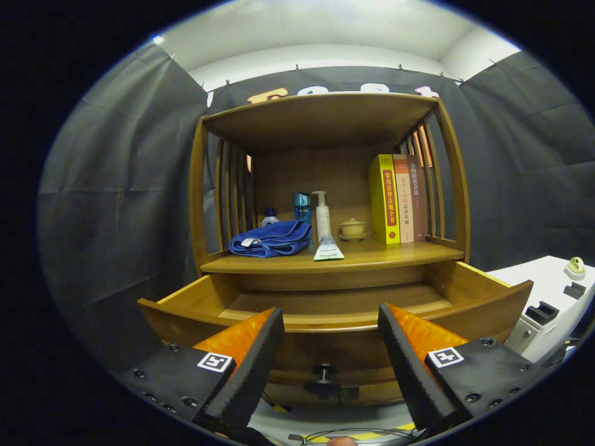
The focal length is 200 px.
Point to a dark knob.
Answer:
(324, 371)

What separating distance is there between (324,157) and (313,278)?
0.47 metres

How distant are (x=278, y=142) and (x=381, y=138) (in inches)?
13.01

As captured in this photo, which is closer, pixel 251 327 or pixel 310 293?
pixel 251 327

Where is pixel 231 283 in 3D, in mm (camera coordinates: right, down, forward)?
(-172, 171, 476)

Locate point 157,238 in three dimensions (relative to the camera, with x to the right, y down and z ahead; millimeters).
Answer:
(-620, 69, 735)

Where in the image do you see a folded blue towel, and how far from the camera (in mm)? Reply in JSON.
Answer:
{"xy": [271, 238], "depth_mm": 471}

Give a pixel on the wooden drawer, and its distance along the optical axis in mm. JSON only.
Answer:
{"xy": [473, 290], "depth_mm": 223}

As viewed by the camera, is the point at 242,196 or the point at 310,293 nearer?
the point at 310,293

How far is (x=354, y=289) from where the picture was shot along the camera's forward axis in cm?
48.9

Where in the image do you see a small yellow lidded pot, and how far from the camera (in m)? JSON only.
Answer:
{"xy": [352, 228], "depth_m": 0.594}

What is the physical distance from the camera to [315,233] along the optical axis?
2.245 ft

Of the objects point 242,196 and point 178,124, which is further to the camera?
point 178,124

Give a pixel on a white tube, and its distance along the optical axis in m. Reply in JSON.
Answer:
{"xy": [328, 249], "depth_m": 0.415}

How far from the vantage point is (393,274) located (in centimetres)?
47.5

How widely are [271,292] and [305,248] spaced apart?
16.9 centimetres

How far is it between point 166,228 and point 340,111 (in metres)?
0.87

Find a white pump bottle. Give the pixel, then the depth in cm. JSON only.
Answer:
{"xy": [322, 214], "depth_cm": 64.6}

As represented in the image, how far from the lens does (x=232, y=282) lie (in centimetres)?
48.0

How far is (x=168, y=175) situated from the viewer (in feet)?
2.77

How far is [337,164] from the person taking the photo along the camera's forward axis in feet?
2.23

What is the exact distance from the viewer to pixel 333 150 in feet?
2.23

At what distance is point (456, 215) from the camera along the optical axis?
0.32 meters
